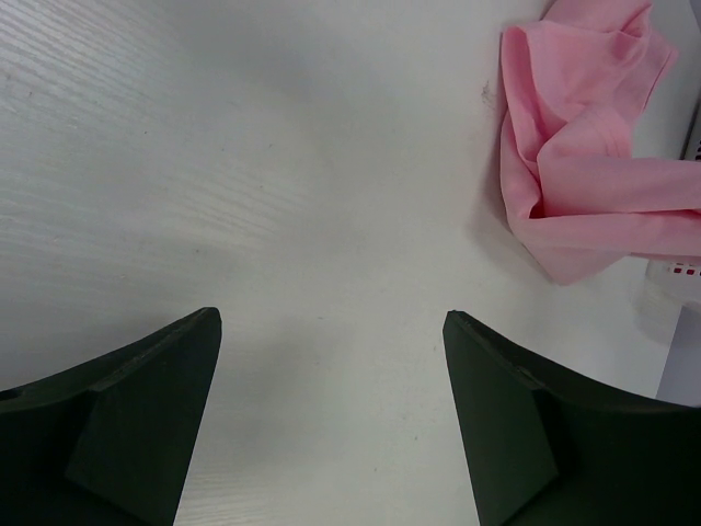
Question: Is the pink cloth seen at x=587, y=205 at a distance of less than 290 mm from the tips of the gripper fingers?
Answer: Yes.

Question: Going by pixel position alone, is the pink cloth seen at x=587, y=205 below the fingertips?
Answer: No.

